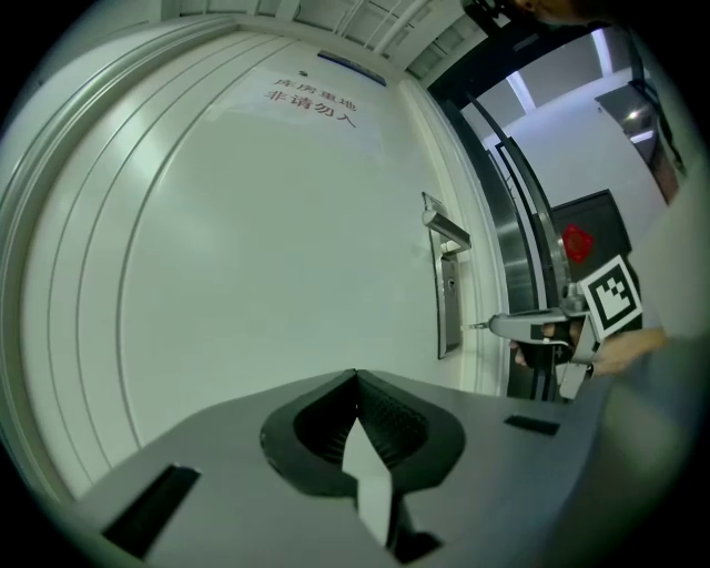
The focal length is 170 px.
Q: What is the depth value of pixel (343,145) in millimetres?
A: 247
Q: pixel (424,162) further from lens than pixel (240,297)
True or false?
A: True
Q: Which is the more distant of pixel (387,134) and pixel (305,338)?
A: pixel (387,134)
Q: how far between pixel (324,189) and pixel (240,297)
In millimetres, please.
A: 177
